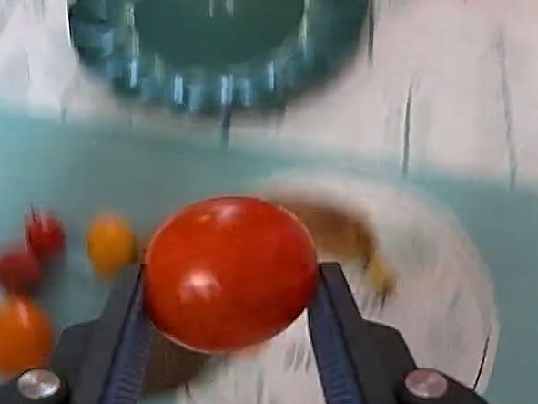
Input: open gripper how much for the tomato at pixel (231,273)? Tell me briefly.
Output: The breadth of the tomato at pixel (231,273) is about 0.034m.
